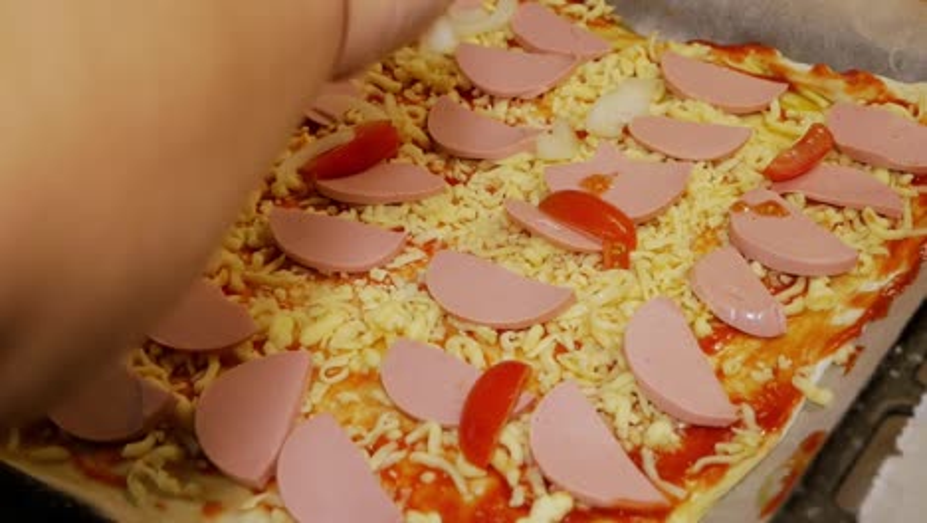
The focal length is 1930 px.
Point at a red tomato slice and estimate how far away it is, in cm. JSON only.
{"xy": [490, 409], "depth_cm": 68.6}
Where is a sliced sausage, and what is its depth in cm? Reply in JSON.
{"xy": [430, 383], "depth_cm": 70.2}
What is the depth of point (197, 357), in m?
0.72
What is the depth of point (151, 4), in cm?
47.2
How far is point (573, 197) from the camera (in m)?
0.77
